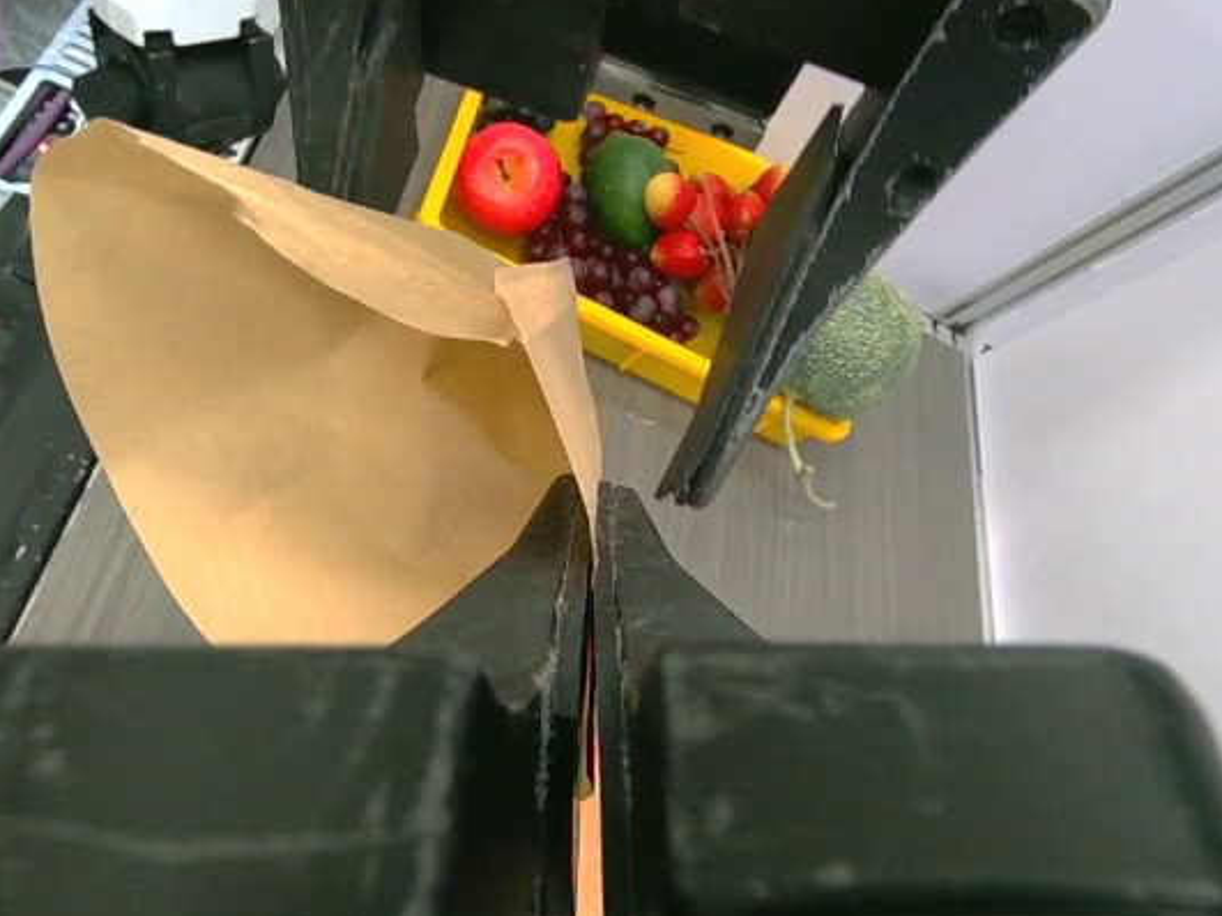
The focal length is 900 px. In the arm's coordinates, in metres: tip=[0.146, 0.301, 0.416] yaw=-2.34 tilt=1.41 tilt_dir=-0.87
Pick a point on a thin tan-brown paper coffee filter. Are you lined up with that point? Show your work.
Thin tan-brown paper coffee filter: pixel (332, 406)
Spot straight below the gripper: (180, 754)
Gap right in the picture ≈ -0.040 m, ignoring height (the point only appears right of the landing spot because of the viewpoint)
Gap up in the picture ≈ 0.015 m
Picture right, in the arm's axes = (cos(yaw), sin(yaw)) = (cos(-2.34), sin(-2.34)) = (-0.696, -0.718)
Picture up, in the arm's axes = (-sin(yaw), cos(yaw)) = (0.718, -0.696)
Move = gap right * picture right + gap up * picture up = -0.040 * (-0.696, -0.718) + 0.015 * (0.718, -0.696) = (0.039, 0.018) m
Target = tip + move = (0.146, 0.301) + (0.039, 0.018) = (0.185, 0.319) m
Length of the move = sqrt(0.039^2 + 0.018^2) = 0.043 m
Lined up (within 0.02 m)? 0.043 >= 0.02, so no
